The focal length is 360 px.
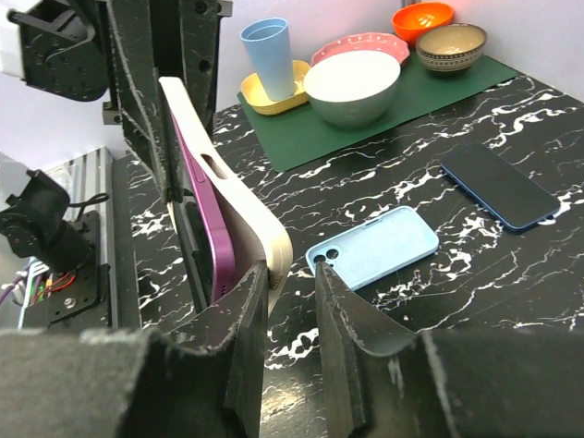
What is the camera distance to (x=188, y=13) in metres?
0.21

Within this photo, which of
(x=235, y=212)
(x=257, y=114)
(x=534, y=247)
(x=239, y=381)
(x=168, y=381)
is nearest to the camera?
(x=168, y=381)

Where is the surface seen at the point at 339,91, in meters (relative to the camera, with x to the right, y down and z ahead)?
(0.083, -0.223, 0.630)

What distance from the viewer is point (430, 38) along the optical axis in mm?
638

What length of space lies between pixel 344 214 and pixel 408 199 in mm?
90

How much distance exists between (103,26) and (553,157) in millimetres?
533

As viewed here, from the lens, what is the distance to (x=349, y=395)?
64mm

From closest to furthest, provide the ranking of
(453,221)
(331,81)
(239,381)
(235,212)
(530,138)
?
(239,381), (235,212), (453,221), (530,138), (331,81)

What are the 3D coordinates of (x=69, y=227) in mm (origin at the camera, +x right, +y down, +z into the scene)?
(-316, 12, 513)

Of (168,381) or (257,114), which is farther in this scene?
(257,114)

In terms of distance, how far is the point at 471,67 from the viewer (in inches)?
25.42

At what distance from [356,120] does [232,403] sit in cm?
55.2

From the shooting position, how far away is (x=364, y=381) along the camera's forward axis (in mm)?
50

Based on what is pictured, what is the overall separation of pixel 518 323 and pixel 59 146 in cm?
84.0

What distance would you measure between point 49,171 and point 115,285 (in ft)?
1.31

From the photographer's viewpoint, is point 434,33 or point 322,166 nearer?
point 322,166

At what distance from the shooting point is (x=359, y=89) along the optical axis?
0.62 m

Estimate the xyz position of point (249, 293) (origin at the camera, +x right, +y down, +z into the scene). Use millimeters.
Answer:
(-13, 22, 108)

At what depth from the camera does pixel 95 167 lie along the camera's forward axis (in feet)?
2.36

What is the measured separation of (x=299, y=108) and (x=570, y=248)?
0.48 m

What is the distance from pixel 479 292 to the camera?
382 mm

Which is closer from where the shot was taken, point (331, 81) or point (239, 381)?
point (239, 381)

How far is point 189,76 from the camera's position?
22.0 cm
